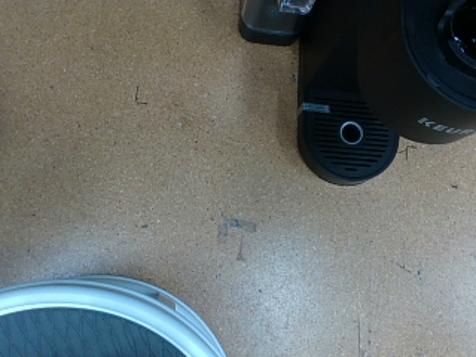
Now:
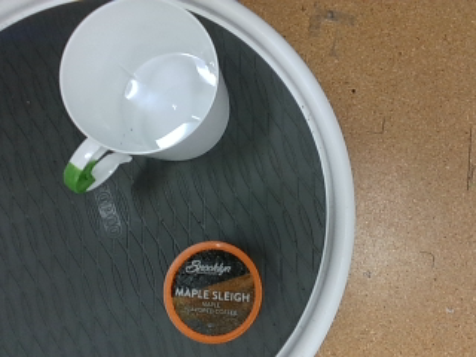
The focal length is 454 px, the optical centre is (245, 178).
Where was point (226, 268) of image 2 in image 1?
out of view
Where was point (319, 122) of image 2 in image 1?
out of view
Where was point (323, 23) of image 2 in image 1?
[230, 230]
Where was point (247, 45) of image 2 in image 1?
[169, 343]
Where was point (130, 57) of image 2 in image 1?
out of view
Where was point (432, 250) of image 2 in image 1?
out of view
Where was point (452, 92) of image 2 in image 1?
[341, 286]
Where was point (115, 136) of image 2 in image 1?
out of view
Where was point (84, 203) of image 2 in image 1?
out of view
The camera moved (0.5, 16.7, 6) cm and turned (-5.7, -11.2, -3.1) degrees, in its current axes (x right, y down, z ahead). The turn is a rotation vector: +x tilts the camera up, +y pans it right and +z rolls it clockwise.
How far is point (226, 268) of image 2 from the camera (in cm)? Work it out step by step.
Same point in image 1: out of view, so can't triangulate
Estimated depth: about 23.2 cm
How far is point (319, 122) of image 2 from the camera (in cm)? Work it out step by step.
Same point in image 1: out of view, so can't triangulate
Estimated depth: about 27.2 cm
